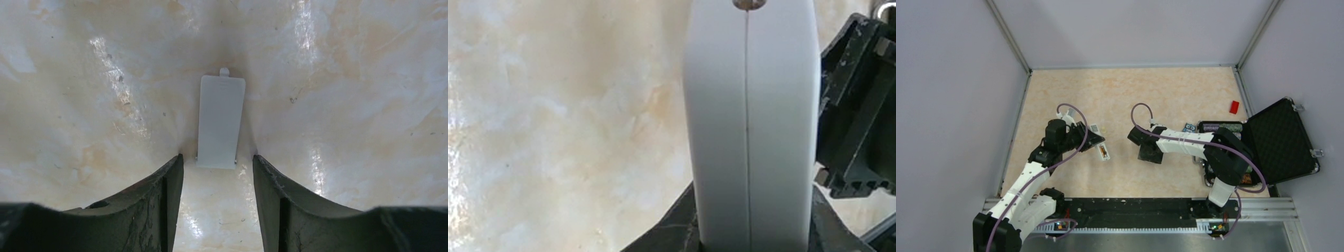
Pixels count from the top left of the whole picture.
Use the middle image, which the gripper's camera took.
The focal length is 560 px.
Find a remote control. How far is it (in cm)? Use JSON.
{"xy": [753, 177], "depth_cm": 8.6}
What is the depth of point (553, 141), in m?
0.272
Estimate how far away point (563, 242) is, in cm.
28.5
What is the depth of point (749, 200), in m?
0.089
